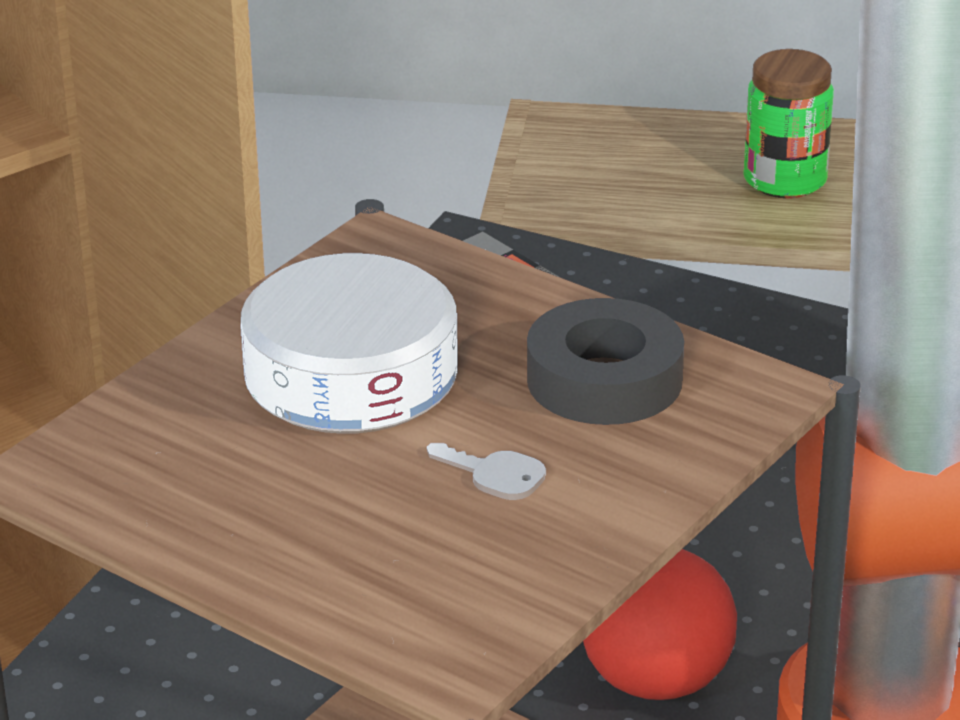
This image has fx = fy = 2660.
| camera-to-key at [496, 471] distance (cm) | 100.8 |
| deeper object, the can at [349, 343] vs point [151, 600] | point [151, 600] |
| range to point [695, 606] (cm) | 126.2 |
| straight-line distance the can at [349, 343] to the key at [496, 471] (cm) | 7.6 |
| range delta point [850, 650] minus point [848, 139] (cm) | -94.3 |
